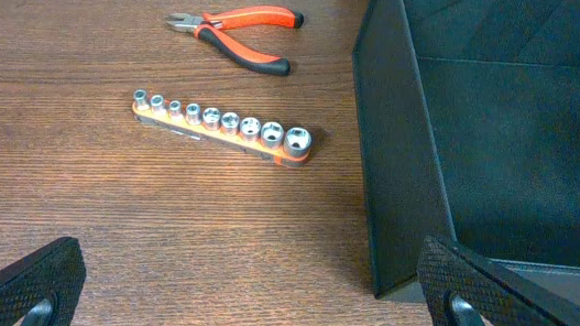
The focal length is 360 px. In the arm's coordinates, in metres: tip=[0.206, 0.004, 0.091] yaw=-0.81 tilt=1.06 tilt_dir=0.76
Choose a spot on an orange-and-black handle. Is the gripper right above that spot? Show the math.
Orange-and-black handle: at (264, 63)
Where the gripper would land: (249, 310)
Gap right in the picture ≈ 0.009 m
Gap up in the picture ≈ 0.162 m
Picture right, in the arm's axes = (cos(yaw), sin(yaw)) = (cos(-0.81), sin(-0.81)) = (0.689, -0.724)
Picture up, in the arm's axes = (-sin(yaw), cos(yaw)) = (0.724, 0.689)
Move = gap right * picture right + gap up * picture up = 0.009 * (0.689, -0.724) + 0.162 * (0.724, 0.689) = (0.123, 0.105) m
New position = tip + move = (0.206, 0.004) + (0.123, 0.105) = (0.329, 0.109) m
Length of the move = sqrt(0.123^2 + 0.105^2) = 0.162 m
Lined up (within 0.02 m)? 0.162 >= 0.02, so no
